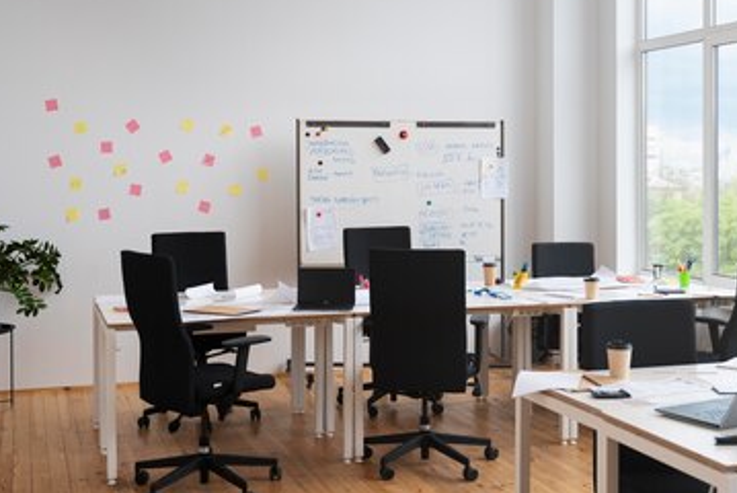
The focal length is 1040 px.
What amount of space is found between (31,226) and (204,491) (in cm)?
292

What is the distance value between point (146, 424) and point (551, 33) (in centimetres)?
417

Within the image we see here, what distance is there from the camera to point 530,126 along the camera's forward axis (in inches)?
322

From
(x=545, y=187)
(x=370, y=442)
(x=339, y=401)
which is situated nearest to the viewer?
(x=370, y=442)

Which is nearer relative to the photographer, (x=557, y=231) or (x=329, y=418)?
(x=329, y=418)

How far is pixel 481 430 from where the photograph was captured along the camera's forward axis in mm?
5962

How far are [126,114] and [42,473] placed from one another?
2875 mm

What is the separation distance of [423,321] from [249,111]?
305 centimetres

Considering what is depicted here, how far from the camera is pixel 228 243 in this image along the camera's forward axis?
294 inches

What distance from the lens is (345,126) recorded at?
7.48m

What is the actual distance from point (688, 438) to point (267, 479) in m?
2.75

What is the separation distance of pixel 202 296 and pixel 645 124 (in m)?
3.95

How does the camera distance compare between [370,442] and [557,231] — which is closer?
[370,442]

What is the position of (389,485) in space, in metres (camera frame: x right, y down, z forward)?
(0.10, 1.11, 4.91)

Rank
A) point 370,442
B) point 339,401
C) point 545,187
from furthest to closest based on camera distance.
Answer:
point 545,187 → point 339,401 → point 370,442

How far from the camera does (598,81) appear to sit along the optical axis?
798cm

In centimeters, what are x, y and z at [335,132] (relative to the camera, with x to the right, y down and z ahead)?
(-23, -82, 745)

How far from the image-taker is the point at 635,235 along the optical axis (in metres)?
7.87

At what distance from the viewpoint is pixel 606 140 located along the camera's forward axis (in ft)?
25.9

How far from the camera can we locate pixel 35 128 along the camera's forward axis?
701 cm

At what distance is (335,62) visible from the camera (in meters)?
7.66

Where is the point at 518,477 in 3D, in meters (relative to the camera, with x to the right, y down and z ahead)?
(0.51, 0.78, 3.54)
